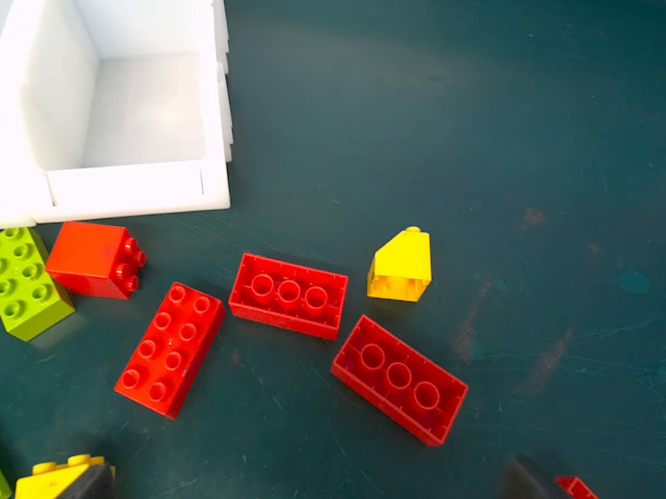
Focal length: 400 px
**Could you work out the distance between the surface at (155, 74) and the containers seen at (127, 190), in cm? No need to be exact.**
14 cm

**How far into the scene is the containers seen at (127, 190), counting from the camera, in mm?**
239 mm

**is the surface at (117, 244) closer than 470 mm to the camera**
yes

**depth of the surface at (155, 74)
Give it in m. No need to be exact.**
0.33 m

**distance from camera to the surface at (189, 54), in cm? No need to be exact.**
34 cm

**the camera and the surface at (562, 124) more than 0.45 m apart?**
no

